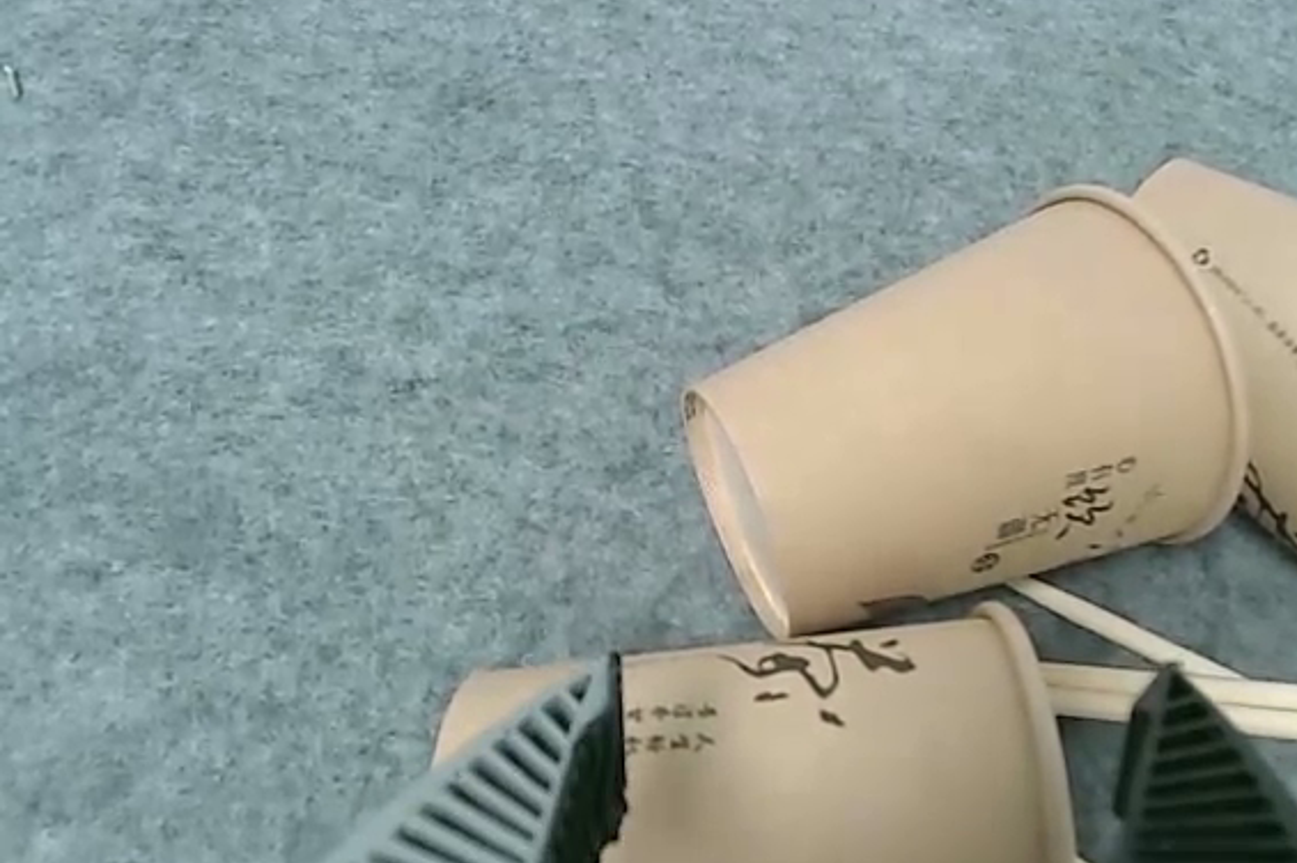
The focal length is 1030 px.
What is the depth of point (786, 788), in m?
0.134
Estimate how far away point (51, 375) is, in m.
0.219
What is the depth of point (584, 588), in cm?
20.8
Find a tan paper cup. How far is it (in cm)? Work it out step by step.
Location: (1022, 409)
Opposite edges: (729, 554), (1218, 320)
Span in pixels = √((1218 - 729)² + (554 - 320)²) = 542 px
Real span ≈ 9.7 cm
Distance from the camera = focal length · real span / span in pixels = 1030 · 9.7 / 542 = 18.4 cm
